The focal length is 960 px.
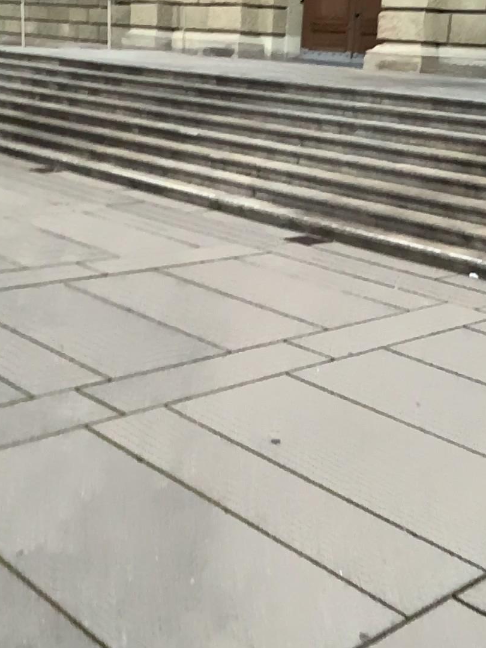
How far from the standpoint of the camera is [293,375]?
4.77 metres

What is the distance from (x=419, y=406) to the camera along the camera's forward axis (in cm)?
443

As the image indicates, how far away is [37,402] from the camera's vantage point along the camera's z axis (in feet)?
13.8

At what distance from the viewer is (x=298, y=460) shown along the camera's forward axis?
12.4ft

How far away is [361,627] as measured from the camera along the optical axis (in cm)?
272

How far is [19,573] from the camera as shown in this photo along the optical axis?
2.89 metres

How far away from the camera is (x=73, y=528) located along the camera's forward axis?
3.16 m

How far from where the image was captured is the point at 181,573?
2.94m

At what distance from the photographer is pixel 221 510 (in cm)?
334
